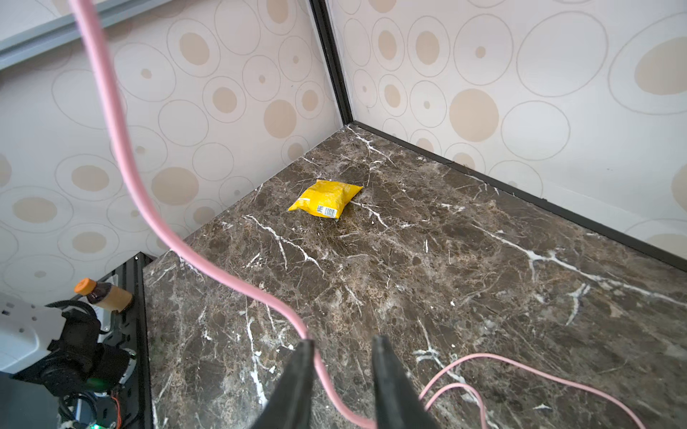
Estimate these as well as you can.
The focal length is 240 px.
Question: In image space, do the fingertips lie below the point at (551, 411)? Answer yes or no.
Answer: no

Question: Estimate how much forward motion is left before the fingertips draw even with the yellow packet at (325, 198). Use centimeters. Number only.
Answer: 40.5

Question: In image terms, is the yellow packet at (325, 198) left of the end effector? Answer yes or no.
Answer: yes

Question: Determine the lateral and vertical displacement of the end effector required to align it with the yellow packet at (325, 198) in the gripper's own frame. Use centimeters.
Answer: 3.2 left, 11.9 down

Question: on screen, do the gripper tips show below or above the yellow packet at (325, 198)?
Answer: below

